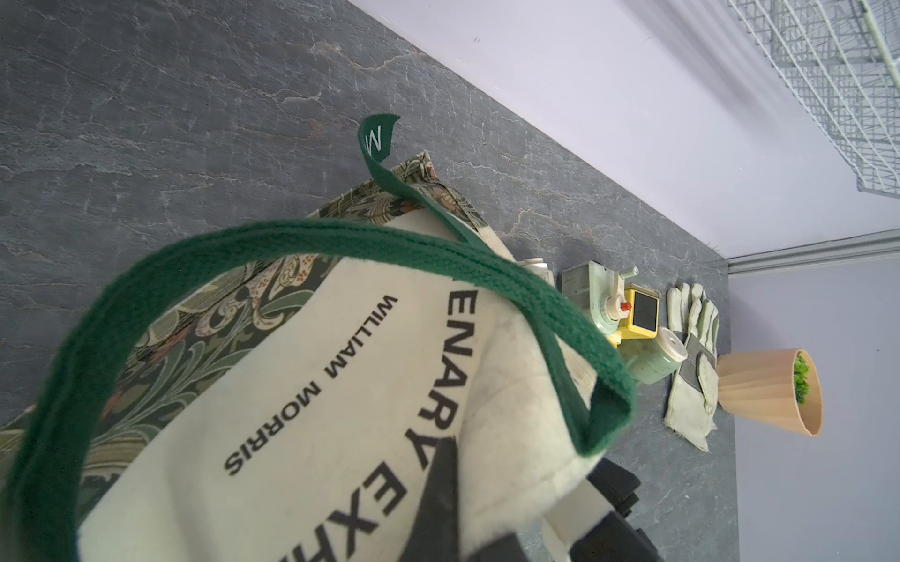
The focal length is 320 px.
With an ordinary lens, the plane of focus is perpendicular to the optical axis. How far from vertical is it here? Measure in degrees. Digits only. 61
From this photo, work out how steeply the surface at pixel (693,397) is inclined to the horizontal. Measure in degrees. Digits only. 1
